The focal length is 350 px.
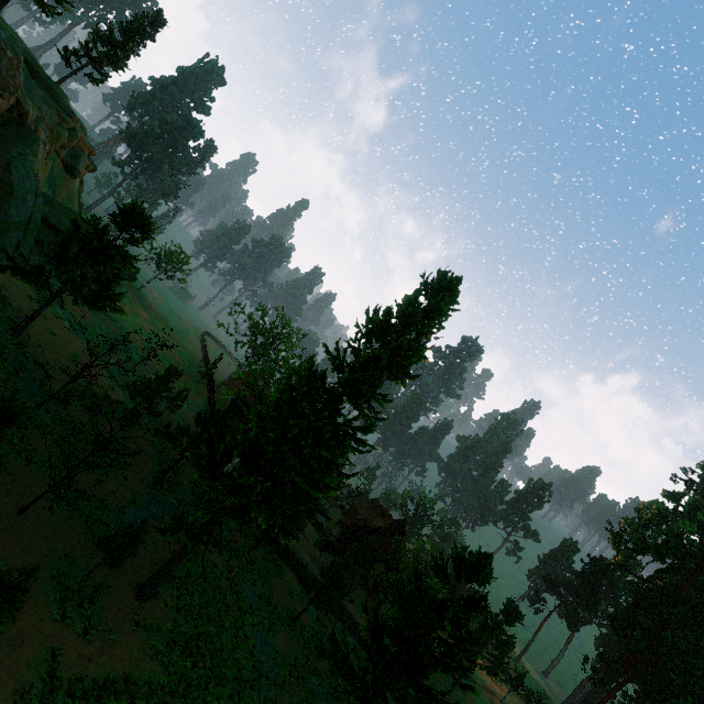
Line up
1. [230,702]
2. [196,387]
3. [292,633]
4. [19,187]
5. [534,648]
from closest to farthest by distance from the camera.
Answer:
[230,702], [292,633], [19,187], [196,387], [534,648]

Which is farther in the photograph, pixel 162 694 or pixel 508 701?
pixel 508 701

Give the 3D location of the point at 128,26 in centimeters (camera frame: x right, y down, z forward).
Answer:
(-2681, -3893, 4216)

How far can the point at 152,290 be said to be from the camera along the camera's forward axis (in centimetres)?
7631

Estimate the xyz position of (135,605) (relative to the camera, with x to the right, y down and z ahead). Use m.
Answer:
(-11.28, 13.24, 18.38)

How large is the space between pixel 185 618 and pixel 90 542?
675cm

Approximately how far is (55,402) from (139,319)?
29668 mm

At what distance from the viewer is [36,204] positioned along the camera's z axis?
28.8m

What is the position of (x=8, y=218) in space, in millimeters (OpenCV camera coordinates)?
(-26413, -10269, 27047)

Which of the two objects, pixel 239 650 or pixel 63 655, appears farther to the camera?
pixel 239 650

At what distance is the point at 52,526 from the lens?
17.7 meters

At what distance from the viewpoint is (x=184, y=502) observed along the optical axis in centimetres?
2664

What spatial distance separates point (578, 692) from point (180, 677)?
250 feet

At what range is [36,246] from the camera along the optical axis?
107 feet

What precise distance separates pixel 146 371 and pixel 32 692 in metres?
31.8

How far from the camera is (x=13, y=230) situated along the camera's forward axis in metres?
27.4

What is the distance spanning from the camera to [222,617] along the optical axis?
21.7m

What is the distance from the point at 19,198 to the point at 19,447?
20594 millimetres

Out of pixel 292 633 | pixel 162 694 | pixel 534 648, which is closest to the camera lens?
pixel 162 694

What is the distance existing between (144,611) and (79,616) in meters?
3.50

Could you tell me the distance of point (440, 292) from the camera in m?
20.3

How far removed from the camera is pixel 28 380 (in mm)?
21984

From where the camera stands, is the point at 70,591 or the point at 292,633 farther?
the point at 292,633
